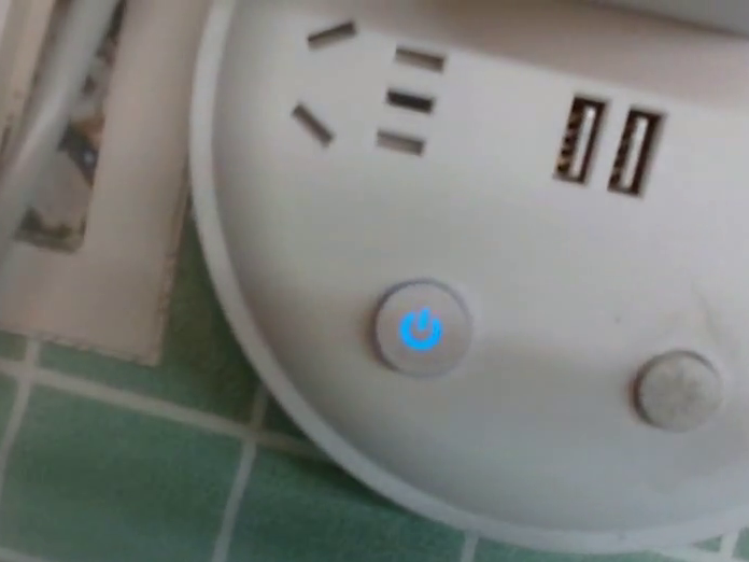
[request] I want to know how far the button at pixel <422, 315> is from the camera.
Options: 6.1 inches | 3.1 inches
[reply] 6.1 inches
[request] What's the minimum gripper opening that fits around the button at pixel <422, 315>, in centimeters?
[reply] 1.5 centimeters
